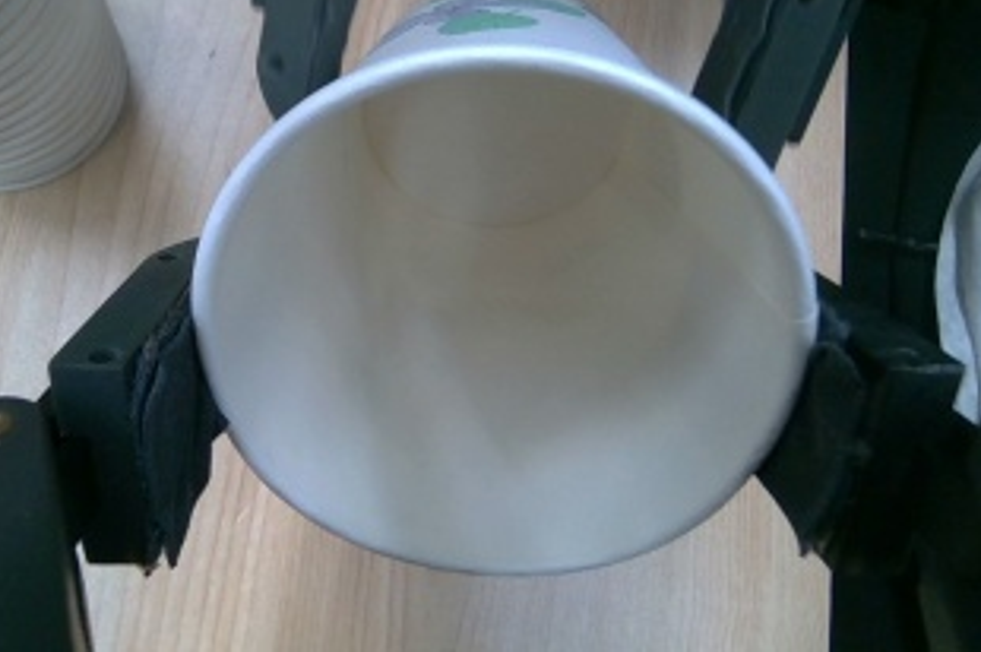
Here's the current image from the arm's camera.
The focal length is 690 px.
In the real world, how wide is the cup at (504, 286), in meters? No need to be exact. Leave out the unit.

0.07

please estimate depth for the cup at (504, 286)
Answer in meters. No need to be exact. Leave out the unit.

0.14

